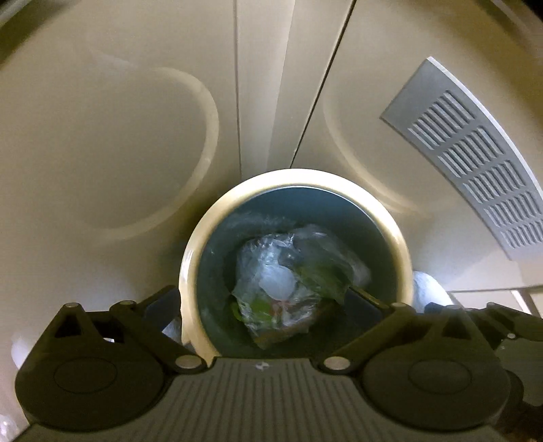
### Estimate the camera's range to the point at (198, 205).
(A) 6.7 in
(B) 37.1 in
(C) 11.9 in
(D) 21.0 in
(C)

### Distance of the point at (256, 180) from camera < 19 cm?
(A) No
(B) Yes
(A)

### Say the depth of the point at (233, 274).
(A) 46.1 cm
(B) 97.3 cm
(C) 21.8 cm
(A)

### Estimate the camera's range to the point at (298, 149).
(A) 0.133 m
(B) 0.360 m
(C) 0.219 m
(B)

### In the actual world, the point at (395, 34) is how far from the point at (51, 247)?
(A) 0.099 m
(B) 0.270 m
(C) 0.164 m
(B)

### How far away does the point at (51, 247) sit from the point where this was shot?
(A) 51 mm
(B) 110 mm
(B)

